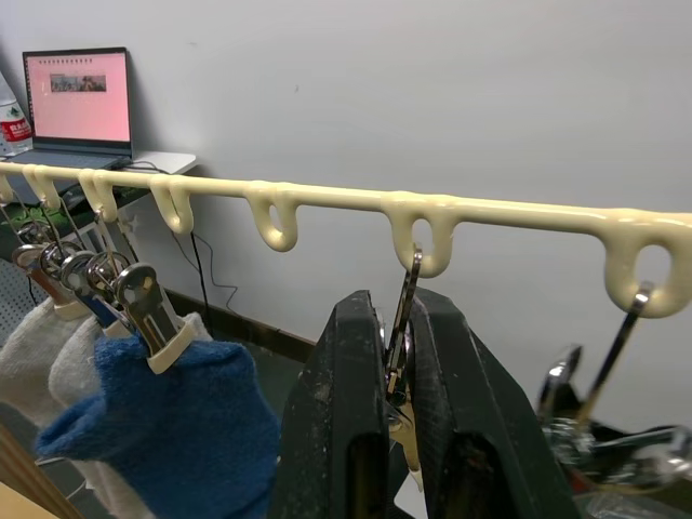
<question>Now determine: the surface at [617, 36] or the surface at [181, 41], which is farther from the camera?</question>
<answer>the surface at [181, 41]</answer>
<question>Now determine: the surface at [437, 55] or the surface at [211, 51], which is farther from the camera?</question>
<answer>the surface at [211, 51]</answer>
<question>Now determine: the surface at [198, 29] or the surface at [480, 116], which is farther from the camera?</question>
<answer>the surface at [198, 29]</answer>
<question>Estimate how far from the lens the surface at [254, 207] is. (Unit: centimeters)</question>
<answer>around 11.5 cm</answer>
